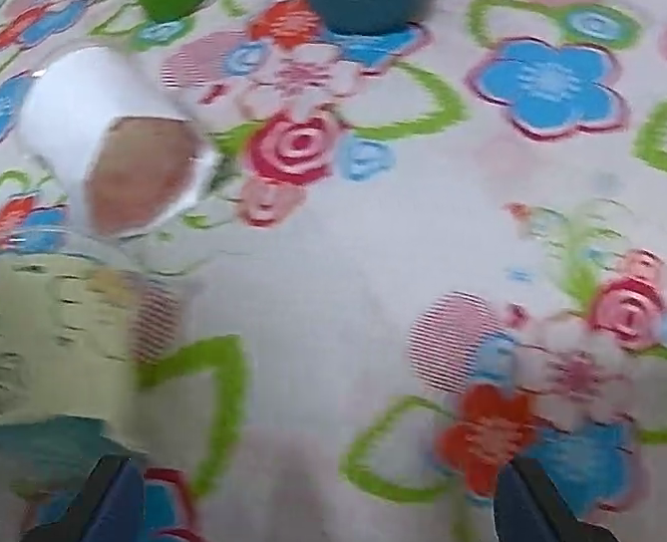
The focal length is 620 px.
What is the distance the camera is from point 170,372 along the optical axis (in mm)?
228

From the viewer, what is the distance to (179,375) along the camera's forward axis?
0.23m

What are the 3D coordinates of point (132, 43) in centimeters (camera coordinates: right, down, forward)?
(-14.0, -16.2, 39.5)

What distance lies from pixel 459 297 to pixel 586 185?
0.08 meters

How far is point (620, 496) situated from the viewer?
16.7cm

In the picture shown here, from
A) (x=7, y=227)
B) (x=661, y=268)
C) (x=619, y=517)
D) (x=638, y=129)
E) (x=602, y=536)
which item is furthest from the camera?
(x=7, y=227)

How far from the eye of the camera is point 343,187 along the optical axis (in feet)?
0.87

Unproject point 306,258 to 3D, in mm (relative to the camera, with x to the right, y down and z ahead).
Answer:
(-11, -5, 247)

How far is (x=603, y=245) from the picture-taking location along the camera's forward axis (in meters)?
0.22

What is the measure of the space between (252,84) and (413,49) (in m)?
0.09

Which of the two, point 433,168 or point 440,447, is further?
point 433,168

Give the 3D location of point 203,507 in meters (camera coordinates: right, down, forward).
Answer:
(-0.044, 0.079, 0.192)

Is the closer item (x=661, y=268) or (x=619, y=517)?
(x=619, y=517)

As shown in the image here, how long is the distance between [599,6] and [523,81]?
97 millimetres

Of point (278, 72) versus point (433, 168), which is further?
point (278, 72)

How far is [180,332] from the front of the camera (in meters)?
0.24

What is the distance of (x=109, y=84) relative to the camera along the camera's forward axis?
0.803 ft

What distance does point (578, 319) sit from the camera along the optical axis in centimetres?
20.6

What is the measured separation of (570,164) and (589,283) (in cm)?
6.2

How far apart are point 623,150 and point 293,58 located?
18.7 cm

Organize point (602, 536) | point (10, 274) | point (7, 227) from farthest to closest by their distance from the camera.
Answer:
point (7, 227) > point (10, 274) > point (602, 536)

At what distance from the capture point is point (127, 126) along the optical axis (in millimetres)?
233

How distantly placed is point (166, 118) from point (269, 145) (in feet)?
0.20
